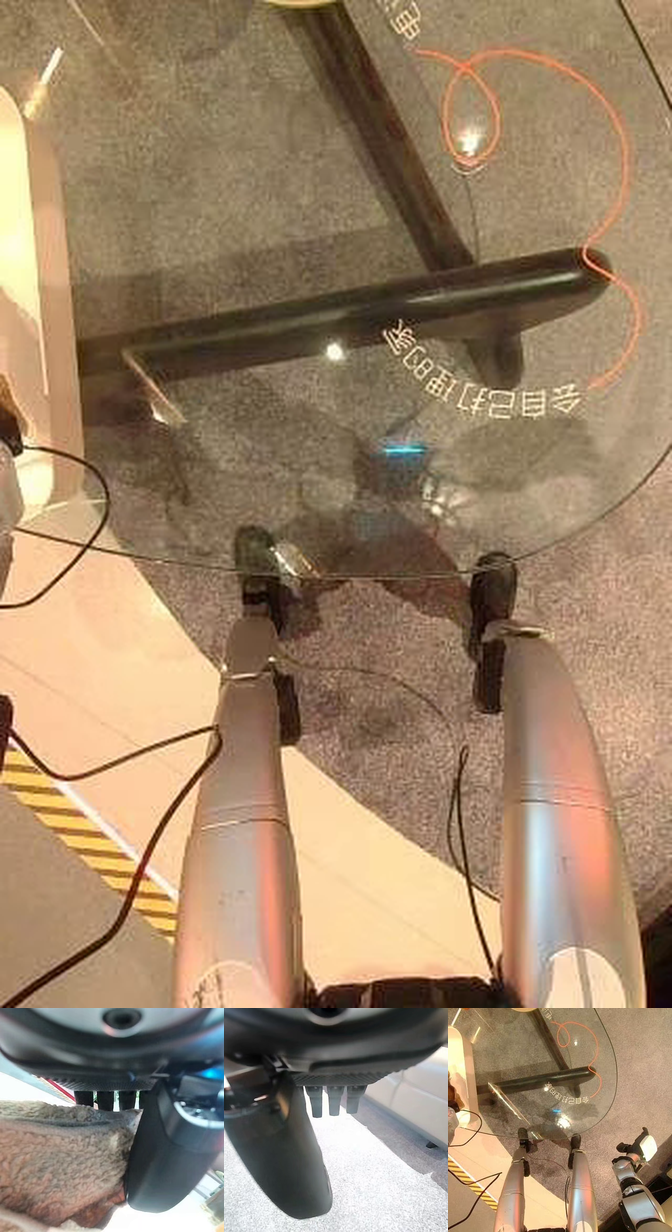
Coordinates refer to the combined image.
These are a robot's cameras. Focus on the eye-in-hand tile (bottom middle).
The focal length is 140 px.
How far is pixel (382, 1218) from where the picture was taken? About 391mm
How far away from the viewer does pixel (239, 1095) sit? About 58mm
Now determine: pixel (224, 1117) or pixel (438, 1225), which is farther from the camera? Pixel (438, 1225)
Depth reading at pixel (229, 1205)? About 387mm
What is the Euclidean distance between pixel (402, 1220) and pixel (224, 1117)? About 491mm
what is distance of pixel (402, 1220) to the camera About 392mm
In this picture, how far from the camera is pixel (235, 1193)? About 415mm
How far is pixel (438, 1225) from pixel (235, 1193)? About 595mm
